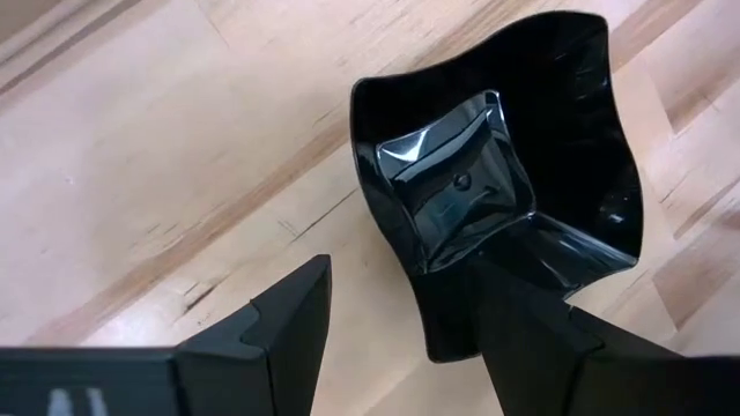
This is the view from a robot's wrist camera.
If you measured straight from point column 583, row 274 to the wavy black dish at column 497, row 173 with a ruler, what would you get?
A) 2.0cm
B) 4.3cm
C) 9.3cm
B)
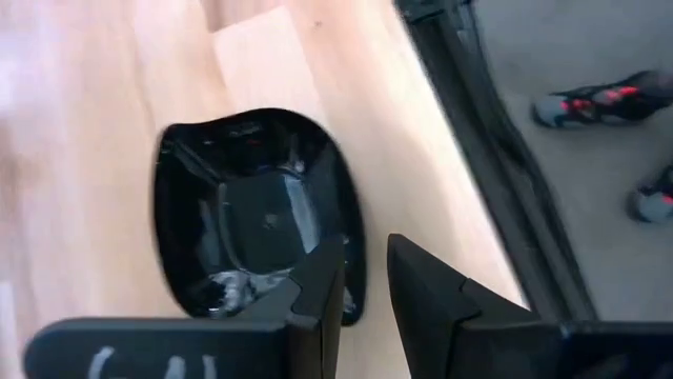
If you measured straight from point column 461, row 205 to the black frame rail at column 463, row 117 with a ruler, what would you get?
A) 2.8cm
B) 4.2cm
B)
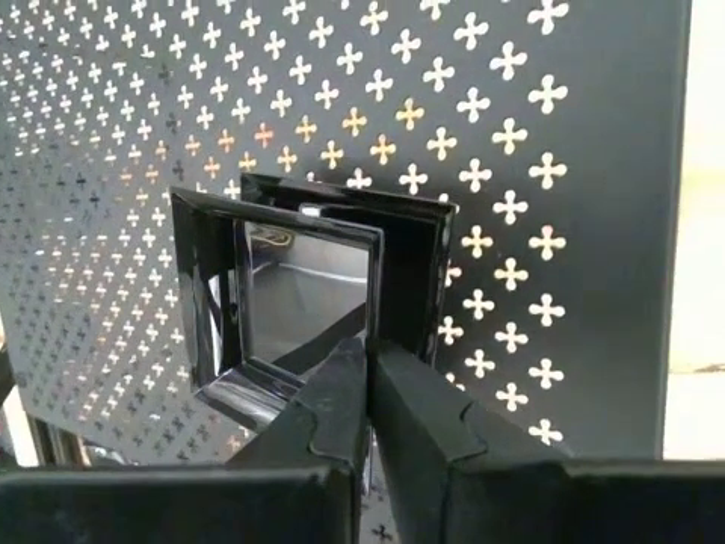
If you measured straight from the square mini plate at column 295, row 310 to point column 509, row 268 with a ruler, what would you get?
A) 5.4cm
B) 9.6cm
A)
